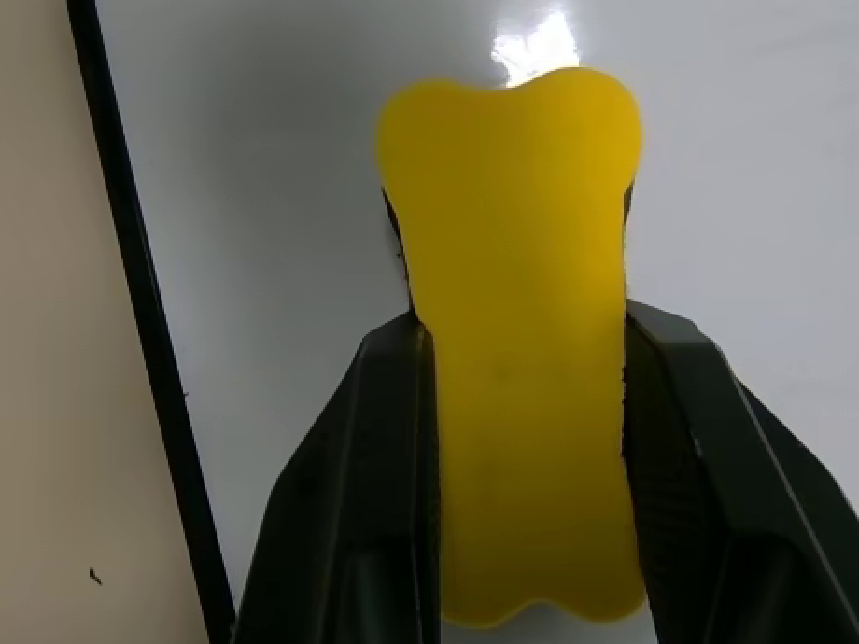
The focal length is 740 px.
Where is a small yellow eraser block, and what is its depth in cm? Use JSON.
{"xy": [506, 183], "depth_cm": 8.9}
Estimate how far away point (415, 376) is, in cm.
7.8
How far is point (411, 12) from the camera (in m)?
0.117
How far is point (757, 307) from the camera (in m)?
0.110
